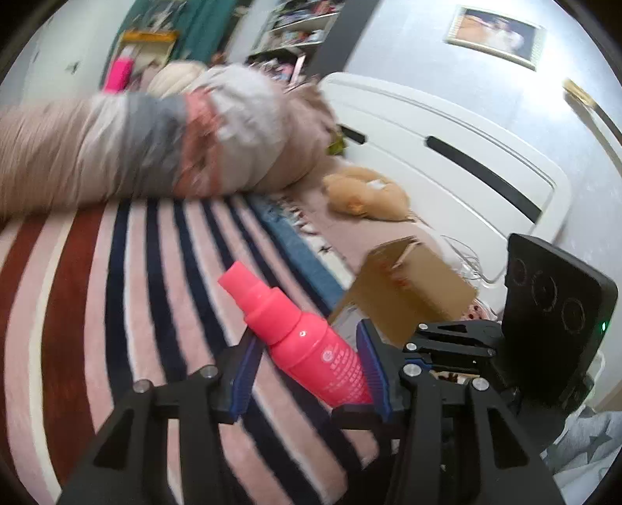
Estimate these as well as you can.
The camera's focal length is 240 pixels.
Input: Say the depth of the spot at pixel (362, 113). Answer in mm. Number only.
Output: 1041
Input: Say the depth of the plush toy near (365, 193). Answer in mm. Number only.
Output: 615
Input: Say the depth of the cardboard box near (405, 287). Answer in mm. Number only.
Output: 243
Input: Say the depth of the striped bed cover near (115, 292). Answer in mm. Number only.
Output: 260
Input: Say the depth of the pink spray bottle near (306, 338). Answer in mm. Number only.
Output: 101
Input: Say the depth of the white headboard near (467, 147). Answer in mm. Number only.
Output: 685
